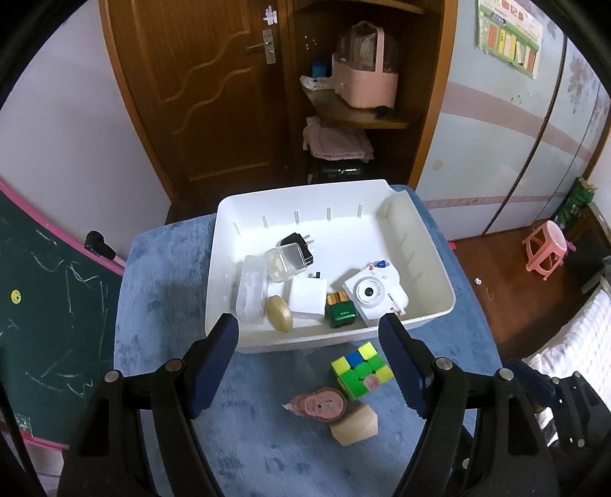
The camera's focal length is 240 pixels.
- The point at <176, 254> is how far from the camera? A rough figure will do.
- Estimated at 41 centimetres.
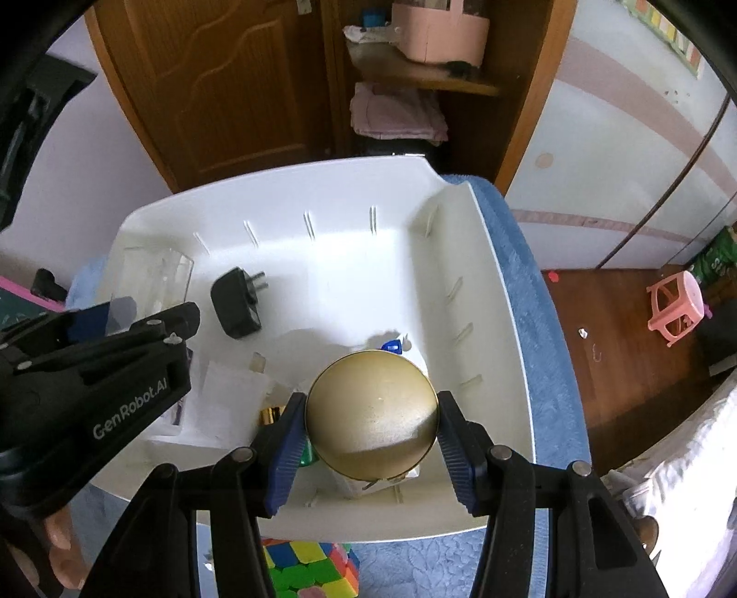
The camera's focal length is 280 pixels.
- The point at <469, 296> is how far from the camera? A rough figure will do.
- Estimated at 19 centimetres.
